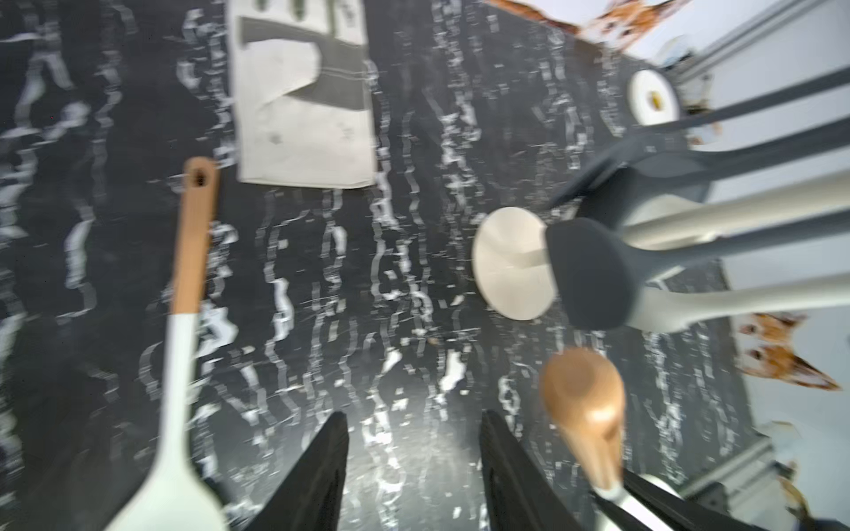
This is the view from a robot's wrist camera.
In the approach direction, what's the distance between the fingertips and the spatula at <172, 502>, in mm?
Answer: 56
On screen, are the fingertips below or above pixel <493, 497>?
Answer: above
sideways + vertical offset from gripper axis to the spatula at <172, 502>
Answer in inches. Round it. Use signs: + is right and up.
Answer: [-7, -6]
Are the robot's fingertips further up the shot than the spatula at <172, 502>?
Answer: yes
